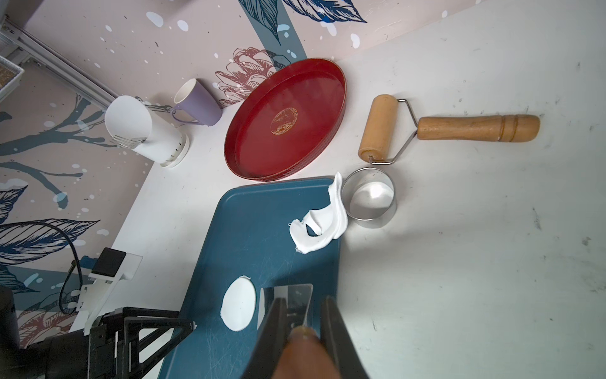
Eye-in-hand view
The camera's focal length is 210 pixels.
Seen from the camera, pixel (533, 70) lies at a depth of 27.3 centimetres.
Seen from the camera, pixel (290, 240) lies at a depth of 32.4 centimetres.
Seen from the camera, pixel (155, 282) lies at a depth of 44.0 centimetres.
Seen from the camera, pixel (70, 165) lies at a depth of 59.5 centimetres.
Seen from the camera, pixel (486, 189) lies at a depth of 24.1 centimetres.
Seen from the camera, pixel (401, 171) lies at a depth of 29.7 centimetres.
Pixel (418, 62) sits 37.0 centimetres from the camera.
